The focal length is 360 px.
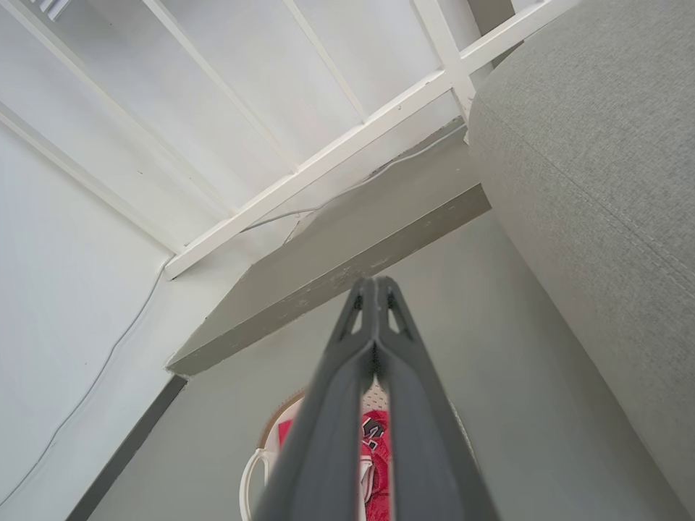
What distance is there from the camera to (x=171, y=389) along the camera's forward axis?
1.006 meters

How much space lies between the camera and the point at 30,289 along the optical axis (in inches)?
31.25

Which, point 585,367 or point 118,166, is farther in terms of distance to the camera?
point 118,166

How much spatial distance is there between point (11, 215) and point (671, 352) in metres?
1.071

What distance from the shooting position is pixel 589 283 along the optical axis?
0.777 ft

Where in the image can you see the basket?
(261,453)

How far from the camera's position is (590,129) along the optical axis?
9.76 inches

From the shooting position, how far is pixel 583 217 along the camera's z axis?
0.236 metres

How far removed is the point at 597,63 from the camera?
0.274 m

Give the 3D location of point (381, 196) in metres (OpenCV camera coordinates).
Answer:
(0.089, -0.162, 0.895)

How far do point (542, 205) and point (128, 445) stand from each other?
3.717 feet

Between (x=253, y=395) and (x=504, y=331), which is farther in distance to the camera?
(x=253, y=395)

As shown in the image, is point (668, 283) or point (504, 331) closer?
point (668, 283)

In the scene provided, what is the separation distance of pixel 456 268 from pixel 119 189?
0.809 m

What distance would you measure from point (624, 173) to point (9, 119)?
103.1 cm

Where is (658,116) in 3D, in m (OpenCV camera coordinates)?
(0.195, -0.090, 0.208)

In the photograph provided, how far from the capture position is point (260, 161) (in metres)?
1.032

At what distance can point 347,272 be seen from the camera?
817mm
